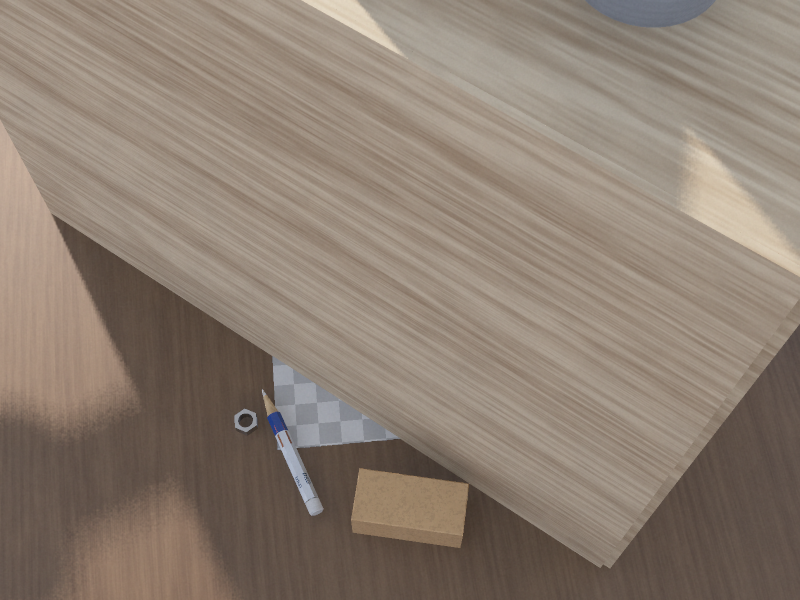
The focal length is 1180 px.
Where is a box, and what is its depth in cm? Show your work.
Location: (409, 508)
Edges: (354, 500), (464, 515)
Apparent span = √((464 - 354)² + (515 - 500)²) = 111 px
Real span ≈ 7.6 cm
Distance from the camera = focal length × real span / apparent span = 1180 × 7.6 / 111 = 80.8 cm
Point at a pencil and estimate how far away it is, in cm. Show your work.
Location: (292, 458)
Edges: (262, 389), (317, 513)
Apparent span = √((317 - 262)² + (513 - 389)²) = 136 px
Real span ≈ 10.4 cm
Distance from the camera = focal length × real span / apparent span = 1180 × 10.4 / 136 = 90.2 cm
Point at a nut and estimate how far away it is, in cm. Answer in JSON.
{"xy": [243, 415], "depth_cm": 87.3}
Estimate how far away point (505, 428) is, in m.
0.717
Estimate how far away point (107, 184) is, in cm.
80.1
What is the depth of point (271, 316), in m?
0.819
